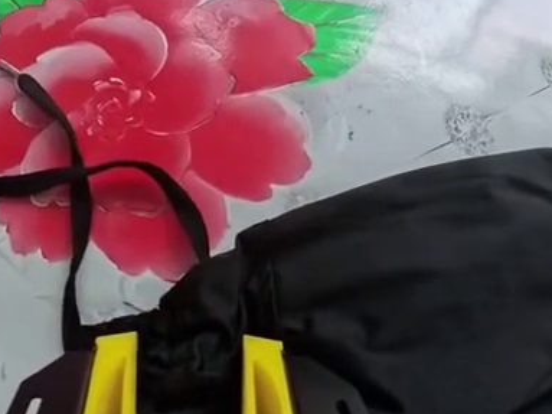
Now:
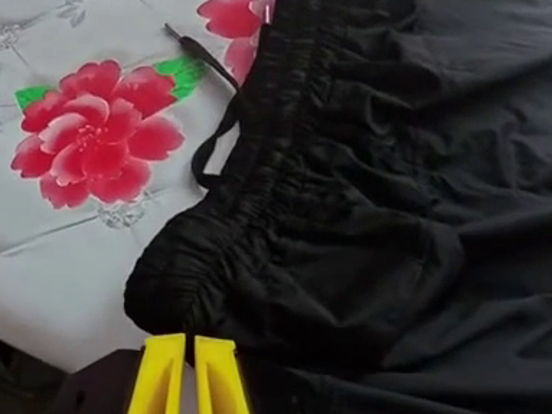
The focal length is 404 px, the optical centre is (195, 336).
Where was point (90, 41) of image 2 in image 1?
out of view
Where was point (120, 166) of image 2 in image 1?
out of view
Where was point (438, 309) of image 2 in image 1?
out of view
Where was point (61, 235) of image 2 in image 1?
out of view
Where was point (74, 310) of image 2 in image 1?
out of view
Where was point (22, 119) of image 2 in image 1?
out of view
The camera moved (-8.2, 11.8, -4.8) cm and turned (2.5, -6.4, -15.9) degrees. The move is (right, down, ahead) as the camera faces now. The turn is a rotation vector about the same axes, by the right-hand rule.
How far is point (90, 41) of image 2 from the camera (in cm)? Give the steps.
In image 1: out of view, so can't triangulate
Depth by eye ≈ 26.6 cm
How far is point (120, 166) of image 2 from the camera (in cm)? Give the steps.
In image 1: out of view, so can't triangulate
Depth by eye ≈ 25.0 cm
